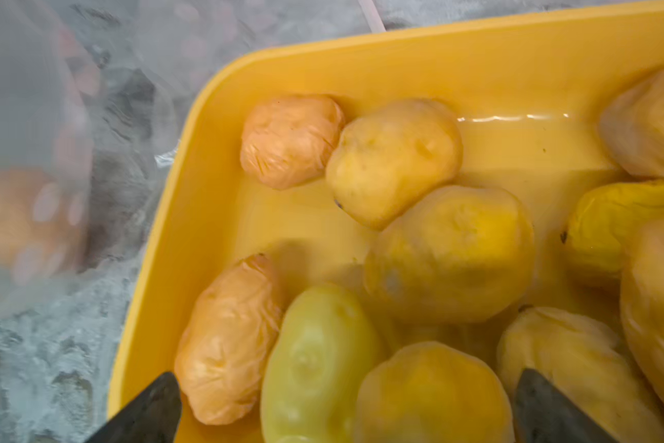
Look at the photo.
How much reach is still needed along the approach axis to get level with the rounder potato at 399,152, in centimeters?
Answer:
12.9 cm in the pointing direction.
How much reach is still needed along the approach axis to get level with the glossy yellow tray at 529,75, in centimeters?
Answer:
17.7 cm in the pointing direction.
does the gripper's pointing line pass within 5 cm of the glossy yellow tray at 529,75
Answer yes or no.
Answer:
no
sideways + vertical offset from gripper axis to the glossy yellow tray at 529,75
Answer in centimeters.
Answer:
It's 11.8 cm right and 5.3 cm up.
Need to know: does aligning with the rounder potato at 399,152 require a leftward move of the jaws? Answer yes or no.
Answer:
no
